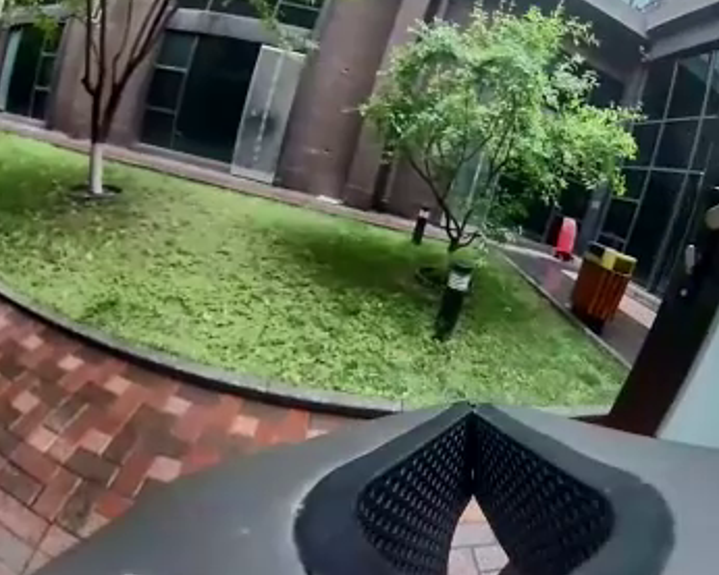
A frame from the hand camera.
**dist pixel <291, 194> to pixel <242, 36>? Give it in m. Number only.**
3.32

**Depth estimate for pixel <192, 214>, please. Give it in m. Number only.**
3.32

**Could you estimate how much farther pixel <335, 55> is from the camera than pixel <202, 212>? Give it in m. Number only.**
1.55

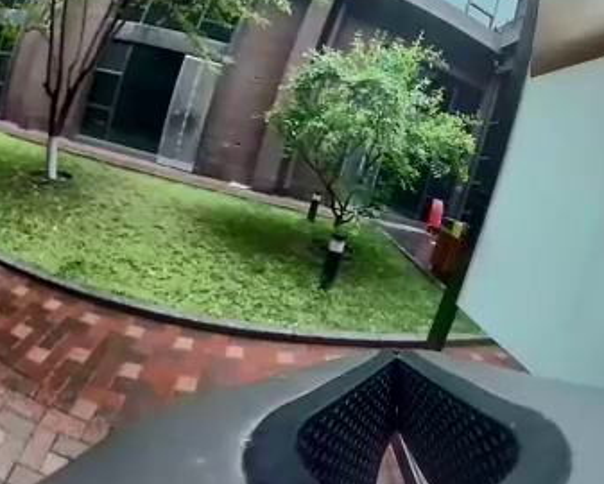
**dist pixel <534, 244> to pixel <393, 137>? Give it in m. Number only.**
2.37

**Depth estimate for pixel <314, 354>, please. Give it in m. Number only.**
1.68

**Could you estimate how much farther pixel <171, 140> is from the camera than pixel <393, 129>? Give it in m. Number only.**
3.63

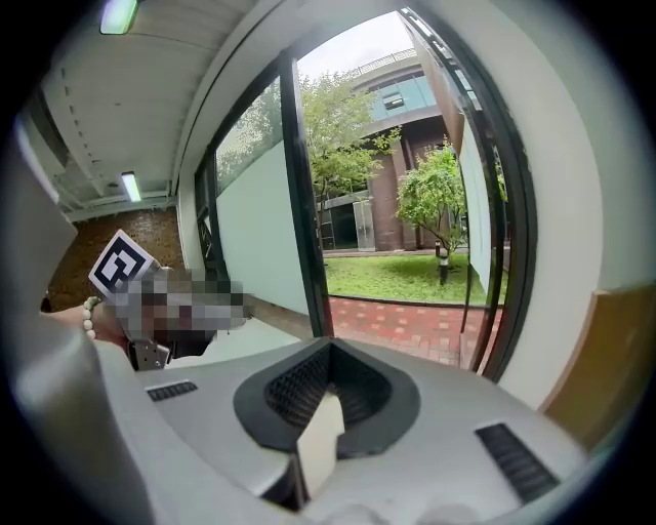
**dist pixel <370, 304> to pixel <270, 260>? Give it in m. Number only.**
1.79

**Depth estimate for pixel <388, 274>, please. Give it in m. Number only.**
3.56

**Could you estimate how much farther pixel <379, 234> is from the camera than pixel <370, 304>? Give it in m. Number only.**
4.82

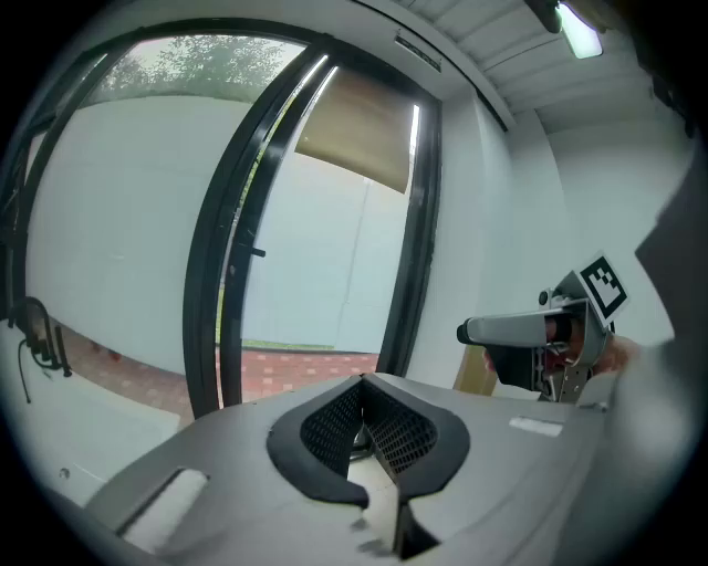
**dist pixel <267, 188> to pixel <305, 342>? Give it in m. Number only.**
0.64

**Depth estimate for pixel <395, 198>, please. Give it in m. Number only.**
0.76

